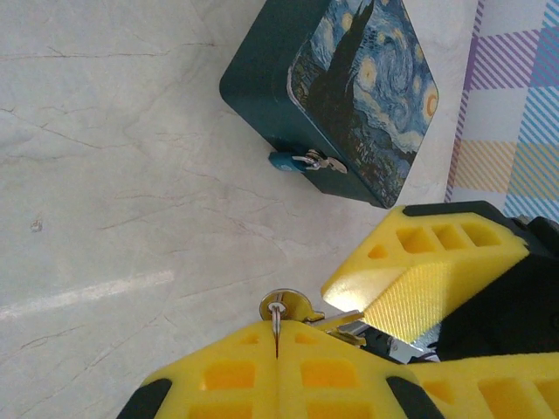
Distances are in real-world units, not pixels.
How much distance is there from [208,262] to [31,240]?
121 mm

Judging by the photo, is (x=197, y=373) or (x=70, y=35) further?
(x=70, y=35)

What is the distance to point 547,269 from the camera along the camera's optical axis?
0.112 meters

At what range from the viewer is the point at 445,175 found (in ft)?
1.883

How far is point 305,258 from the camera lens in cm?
35.8

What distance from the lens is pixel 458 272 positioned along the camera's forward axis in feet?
0.341

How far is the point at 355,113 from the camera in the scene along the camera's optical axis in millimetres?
242

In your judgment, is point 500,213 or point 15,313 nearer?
point 500,213

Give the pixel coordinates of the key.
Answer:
[281,307]

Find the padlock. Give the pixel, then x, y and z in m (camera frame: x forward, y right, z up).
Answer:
(306, 161), at (0.275, 0.025, 0.040)

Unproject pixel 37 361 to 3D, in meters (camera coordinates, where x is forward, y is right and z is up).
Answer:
(0.202, -0.141, -0.090)

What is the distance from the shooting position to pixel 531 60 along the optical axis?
547 millimetres

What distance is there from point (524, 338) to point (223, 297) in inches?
8.60

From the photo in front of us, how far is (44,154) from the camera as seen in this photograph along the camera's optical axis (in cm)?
18.4

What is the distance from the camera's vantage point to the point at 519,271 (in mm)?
110

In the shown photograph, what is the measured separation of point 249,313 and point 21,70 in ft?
0.804

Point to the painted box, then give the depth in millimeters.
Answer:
(263, 78), 210 millimeters

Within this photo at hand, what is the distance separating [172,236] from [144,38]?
0.425ft

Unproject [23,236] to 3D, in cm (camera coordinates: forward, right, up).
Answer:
(18.5, -13.7, -1.4)

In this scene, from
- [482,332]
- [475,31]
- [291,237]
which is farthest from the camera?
[475,31]
